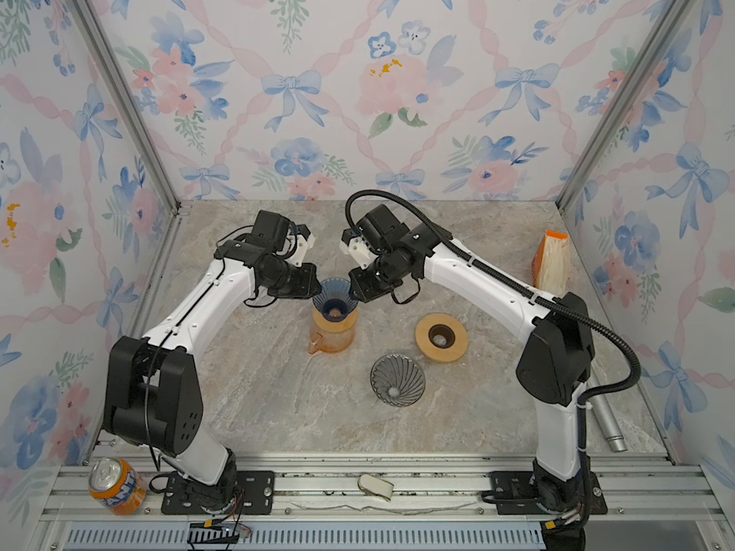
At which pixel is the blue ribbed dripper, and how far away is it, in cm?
(334, 303), 89.8 cm
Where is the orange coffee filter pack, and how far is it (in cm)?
(551, 257), 98.0 cm
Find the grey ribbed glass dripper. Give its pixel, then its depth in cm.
(397, 379), 85.7 cm
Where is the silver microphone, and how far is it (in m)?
(617, 444), 0.795 m
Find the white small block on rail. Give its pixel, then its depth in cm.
(377, 485), 74.1 cm
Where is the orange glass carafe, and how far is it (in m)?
(327, 337), 0.938 m
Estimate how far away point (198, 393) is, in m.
0.476
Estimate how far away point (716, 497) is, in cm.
75.3
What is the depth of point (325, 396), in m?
0.870
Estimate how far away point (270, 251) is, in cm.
65.4
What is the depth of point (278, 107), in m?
1.018
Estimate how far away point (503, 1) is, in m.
0.846
